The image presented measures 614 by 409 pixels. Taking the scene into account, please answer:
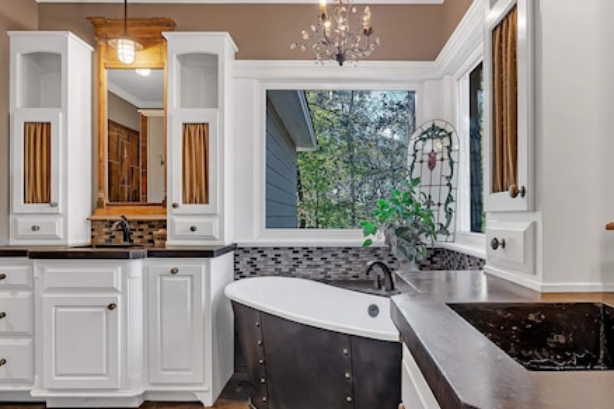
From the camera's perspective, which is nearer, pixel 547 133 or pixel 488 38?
pixel 547 133

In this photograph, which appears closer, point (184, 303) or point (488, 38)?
point (488, 38)

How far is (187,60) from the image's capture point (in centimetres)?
356

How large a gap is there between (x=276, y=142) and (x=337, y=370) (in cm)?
211

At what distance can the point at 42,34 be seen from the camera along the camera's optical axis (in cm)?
339

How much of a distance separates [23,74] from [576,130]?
355cm

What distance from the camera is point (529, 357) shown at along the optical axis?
1090 millimetres

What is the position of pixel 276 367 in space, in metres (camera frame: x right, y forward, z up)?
(-0.15, 2.48, -0.86)

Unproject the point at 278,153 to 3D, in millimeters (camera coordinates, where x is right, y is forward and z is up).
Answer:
(-218, 3767, 404)

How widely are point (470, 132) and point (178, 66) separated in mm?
2141

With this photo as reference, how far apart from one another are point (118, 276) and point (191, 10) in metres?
2.05

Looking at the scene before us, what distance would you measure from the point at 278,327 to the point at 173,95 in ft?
6.24

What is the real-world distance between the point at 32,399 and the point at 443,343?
3.18m

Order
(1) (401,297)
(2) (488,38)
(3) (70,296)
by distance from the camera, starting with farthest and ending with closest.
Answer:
(3) (70,296), (2) (488,38), (1) (401,297)

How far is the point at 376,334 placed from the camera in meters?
1.93

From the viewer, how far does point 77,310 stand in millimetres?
2946

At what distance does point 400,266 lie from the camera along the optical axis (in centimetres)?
330

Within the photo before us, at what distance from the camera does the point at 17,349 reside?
3.04m

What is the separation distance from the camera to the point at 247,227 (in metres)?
3.61

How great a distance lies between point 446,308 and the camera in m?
1.08

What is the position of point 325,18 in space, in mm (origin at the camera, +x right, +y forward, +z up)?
(107, 2508, 984)

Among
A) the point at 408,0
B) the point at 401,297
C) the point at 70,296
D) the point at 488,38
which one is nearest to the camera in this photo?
the point at 401,297

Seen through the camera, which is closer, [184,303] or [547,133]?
[547,133]
